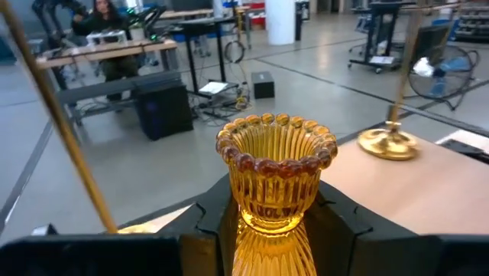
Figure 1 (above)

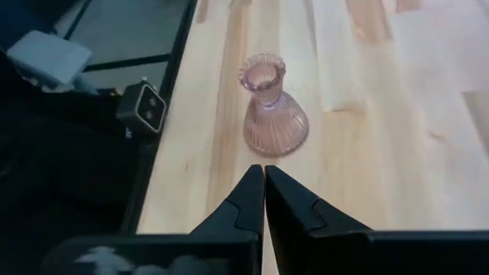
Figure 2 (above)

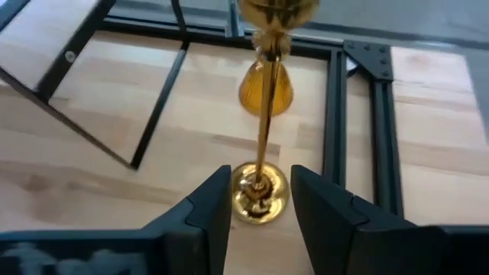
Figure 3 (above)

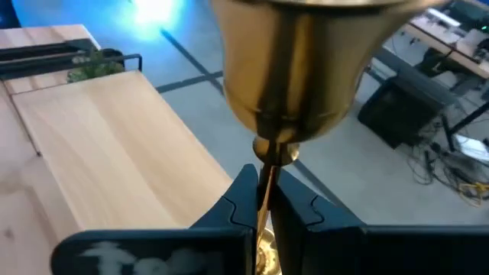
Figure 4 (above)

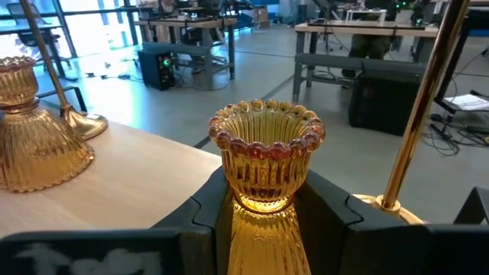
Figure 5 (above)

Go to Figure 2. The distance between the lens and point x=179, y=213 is 0.26 metres.
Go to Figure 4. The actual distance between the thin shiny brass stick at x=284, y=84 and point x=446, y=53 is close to 2.65 metres.
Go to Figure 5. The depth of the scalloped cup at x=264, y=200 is 0.08 metres.
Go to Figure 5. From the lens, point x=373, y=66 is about 2.14 metres away.
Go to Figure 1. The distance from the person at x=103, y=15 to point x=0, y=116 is 2.10 metres.
